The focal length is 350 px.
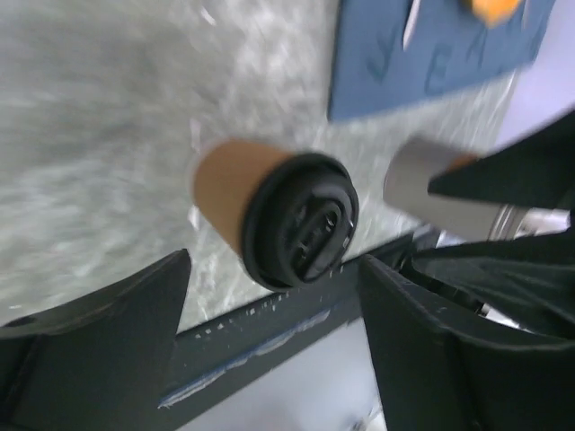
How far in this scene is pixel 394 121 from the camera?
402 millimetres

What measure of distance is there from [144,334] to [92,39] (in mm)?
167

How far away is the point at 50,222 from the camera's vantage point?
0.691ft

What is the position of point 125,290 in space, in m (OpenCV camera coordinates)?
(-0.045, 0.020, 0.097)

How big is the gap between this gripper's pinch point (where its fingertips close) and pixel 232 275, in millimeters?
194

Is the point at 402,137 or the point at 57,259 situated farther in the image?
the point at 402,137

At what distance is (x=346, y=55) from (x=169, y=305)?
0.850 feet

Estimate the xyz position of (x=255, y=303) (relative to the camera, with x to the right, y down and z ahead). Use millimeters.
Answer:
(-33, 91, 376)

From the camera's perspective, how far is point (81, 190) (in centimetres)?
21.4

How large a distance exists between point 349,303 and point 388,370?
419 millimetres

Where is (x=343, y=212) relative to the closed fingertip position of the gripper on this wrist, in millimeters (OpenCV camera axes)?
(41, -21, 64)

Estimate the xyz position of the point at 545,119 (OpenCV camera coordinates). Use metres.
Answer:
(0.457, -0.172, 0.612)

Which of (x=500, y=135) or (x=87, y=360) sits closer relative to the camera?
(x=87, y=360)

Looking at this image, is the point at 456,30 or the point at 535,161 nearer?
the point at 535,161

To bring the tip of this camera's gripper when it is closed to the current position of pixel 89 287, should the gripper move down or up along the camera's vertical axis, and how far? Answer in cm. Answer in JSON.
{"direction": "down", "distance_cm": 3.1}

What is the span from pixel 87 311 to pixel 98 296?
11mm

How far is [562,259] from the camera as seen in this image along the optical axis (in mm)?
136

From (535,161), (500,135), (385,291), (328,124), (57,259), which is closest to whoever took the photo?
(385,291)

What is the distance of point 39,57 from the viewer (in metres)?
0.175

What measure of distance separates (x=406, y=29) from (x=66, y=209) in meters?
0.333

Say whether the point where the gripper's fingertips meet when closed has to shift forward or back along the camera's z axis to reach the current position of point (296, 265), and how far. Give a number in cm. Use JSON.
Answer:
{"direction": "forward", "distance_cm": 5.5}

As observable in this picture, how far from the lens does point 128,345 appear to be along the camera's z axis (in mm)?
93

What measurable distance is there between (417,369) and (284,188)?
0.123 m

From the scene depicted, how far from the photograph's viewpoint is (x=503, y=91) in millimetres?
567

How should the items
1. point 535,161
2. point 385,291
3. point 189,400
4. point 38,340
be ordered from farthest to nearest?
1. point 189,400
2. point 535,161
3. point 385,291
4. point 38,340

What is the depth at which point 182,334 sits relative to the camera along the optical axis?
0.325 metres

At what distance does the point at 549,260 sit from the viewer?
140mm
